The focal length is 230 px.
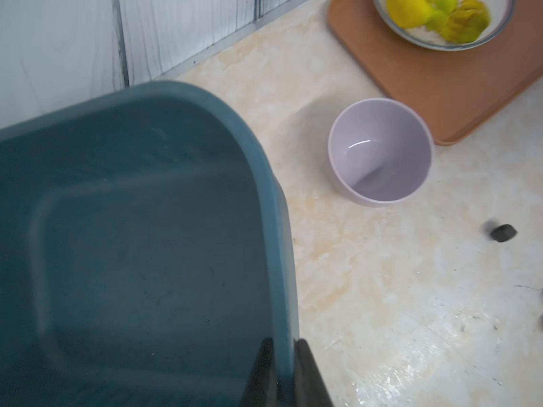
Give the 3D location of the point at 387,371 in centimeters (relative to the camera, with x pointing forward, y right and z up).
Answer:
(24.8, 13.2, -18.0)

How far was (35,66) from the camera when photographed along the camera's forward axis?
250 mm

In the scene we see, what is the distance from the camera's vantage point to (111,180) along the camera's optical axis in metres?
0.168

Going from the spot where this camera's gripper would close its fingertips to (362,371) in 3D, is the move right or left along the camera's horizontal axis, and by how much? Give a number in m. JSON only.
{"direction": "right", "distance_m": 0.101}

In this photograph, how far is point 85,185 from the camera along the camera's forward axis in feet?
0.561

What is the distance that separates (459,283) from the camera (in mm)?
267

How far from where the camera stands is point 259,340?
0.471 feet

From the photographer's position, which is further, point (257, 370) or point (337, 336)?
point (337, 336)

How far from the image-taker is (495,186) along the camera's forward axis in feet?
0.955

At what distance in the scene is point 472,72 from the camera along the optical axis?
0.324 m

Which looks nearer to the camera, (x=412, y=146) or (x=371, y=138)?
(x=412, y=146)

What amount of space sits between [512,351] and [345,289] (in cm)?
20.2

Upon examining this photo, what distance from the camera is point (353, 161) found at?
0.285m

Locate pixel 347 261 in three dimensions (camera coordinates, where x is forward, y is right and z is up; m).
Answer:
(0.276, 0.094, -0.068)

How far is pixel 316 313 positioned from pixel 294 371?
8.44 inches

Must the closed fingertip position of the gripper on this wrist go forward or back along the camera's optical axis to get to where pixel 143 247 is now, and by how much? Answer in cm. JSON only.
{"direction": "forward", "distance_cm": 7.5}

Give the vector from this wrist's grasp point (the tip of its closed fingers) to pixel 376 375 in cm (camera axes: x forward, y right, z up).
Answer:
(15.5, 11.6, -12.8)

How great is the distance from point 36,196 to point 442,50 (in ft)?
1.487

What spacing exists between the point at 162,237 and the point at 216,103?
0.117m

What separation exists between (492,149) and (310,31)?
0.298 meters

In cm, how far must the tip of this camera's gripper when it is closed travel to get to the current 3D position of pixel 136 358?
13.8

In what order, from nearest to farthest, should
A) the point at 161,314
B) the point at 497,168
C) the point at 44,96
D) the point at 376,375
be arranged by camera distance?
1. the point at 161,314
2. the point at 376,375
3. the point at 44,96
4. the point at 497,168

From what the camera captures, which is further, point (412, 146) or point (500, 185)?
point (500, 185)

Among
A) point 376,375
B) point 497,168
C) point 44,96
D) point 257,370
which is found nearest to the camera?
point 257,370

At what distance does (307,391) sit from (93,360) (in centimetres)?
19.4

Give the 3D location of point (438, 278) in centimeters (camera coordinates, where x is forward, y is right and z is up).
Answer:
(26.9, 20.3, -8.5)

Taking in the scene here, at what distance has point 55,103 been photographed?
282 mm
